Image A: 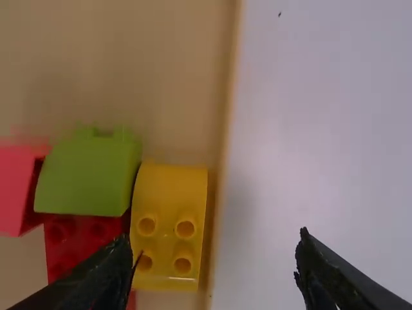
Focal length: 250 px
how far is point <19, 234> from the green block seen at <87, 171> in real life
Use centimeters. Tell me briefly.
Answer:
Best guess: 3.5 centimeters.
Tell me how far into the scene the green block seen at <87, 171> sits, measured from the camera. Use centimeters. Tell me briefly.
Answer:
Maybe 9.7 centimeters.
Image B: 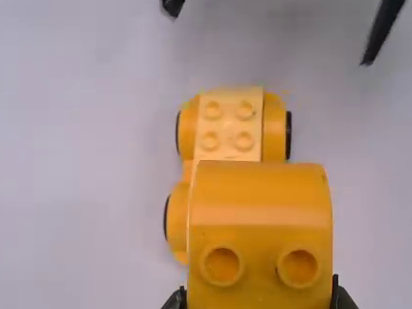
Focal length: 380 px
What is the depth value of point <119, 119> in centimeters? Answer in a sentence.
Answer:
It's roughly 24.0 centimeters from the lens.
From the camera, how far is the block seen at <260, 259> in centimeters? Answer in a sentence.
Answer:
I'd estimate 7.9 centimeters.
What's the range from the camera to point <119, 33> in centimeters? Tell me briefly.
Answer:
Depth: 26.7 centimeters.
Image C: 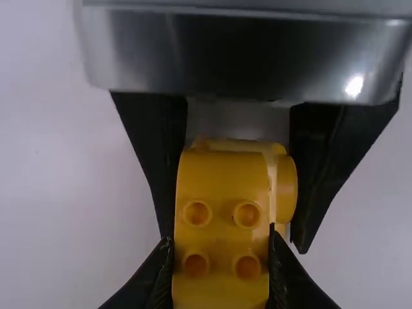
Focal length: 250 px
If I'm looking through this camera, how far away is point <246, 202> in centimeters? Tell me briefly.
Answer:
8.2 centimeters.
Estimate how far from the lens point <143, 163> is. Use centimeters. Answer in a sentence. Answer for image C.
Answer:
The depth is 10.1 centimeters.
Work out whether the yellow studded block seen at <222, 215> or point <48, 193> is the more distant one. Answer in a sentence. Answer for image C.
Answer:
Point <48, 193> is further.
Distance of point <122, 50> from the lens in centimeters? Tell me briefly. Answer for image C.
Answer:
Roughly 5.4 centimeters.
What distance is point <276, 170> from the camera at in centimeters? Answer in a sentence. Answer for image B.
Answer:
I'd say 9.2 centimeters.
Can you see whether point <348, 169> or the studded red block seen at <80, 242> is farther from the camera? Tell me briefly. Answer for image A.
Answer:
Farther: point <348, 169>
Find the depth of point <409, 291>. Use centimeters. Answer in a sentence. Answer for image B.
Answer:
It's 17.5 centimeters away.
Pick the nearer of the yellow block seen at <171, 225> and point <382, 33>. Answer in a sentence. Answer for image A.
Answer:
The closer one is the yellow block seen at <171, 225>.
